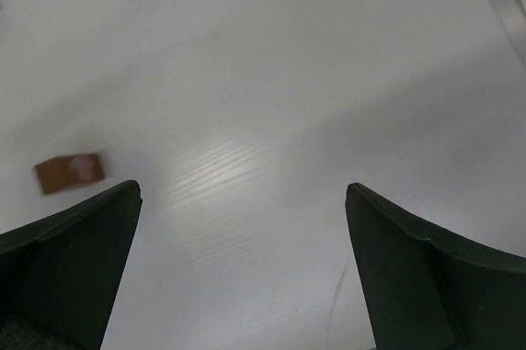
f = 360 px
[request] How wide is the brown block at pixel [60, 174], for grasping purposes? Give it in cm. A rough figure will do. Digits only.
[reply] 3
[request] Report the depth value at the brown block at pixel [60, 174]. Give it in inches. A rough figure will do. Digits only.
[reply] 13
